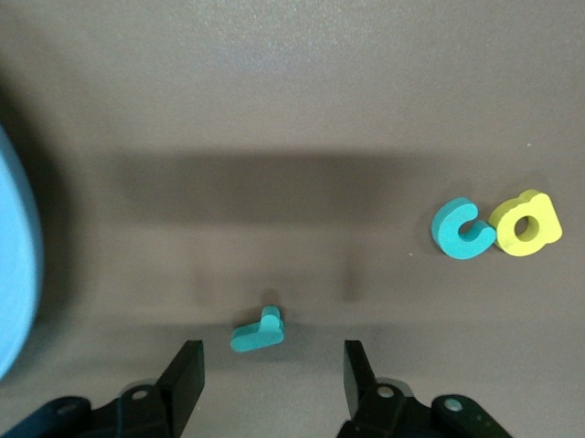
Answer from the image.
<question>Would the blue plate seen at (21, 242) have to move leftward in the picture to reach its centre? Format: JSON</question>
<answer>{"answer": "no"}</answer>
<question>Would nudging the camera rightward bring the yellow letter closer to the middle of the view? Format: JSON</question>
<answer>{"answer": "yes"}</answer>
